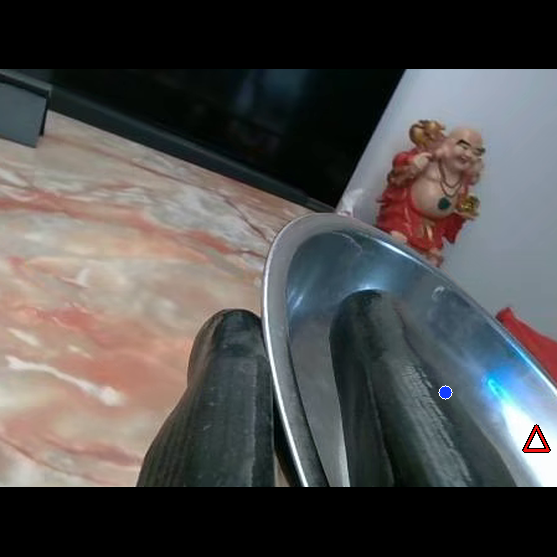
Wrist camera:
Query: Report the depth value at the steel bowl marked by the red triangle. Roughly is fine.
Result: Close to 202 mm.
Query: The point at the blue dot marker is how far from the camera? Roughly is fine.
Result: Roughly 68 mm.
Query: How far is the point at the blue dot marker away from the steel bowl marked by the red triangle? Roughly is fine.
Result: About 166 mm, straight-line.
